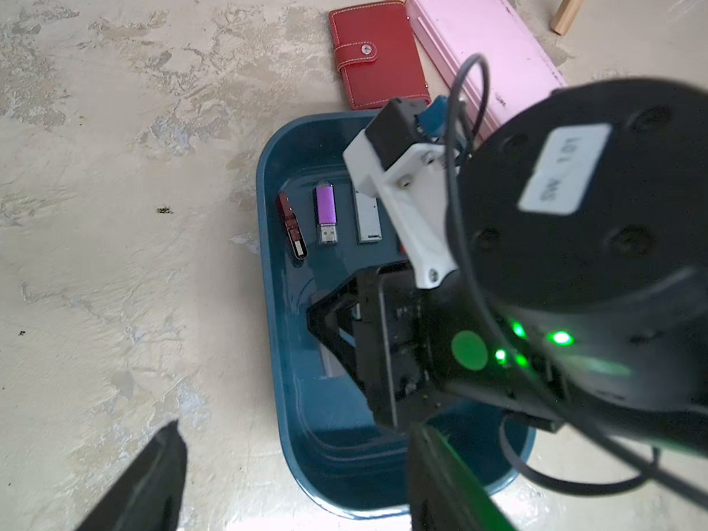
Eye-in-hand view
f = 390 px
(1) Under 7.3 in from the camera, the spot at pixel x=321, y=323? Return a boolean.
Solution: false
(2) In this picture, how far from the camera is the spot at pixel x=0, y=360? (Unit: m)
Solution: 0.26 m
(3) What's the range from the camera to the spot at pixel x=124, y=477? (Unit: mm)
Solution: 74 mm
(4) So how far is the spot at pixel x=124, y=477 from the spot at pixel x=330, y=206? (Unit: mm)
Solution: 263 mm
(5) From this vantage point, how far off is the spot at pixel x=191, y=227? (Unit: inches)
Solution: 12 in
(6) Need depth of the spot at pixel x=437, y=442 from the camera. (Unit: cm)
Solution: 9 cm
